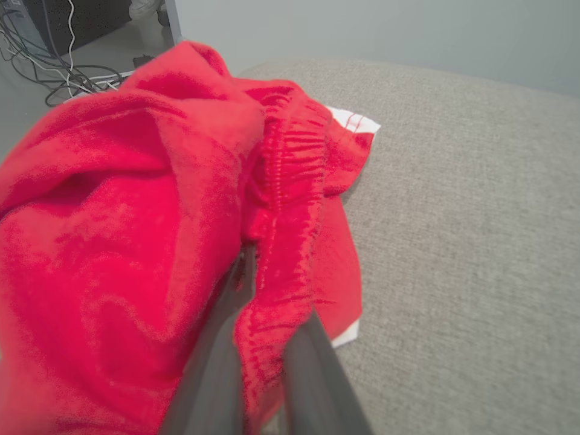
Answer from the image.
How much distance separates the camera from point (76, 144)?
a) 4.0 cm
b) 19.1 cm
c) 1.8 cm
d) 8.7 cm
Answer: d) 8.7 cm
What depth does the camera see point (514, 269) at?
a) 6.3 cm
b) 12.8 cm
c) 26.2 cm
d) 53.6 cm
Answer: b) 12.8 cm
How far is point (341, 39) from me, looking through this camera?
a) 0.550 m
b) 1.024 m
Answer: a) 0.550 m
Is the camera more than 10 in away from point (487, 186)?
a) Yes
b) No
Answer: b) No
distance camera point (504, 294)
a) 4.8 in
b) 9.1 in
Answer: a) 4.8 in
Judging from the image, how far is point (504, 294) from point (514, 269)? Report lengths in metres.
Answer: 0.015 m
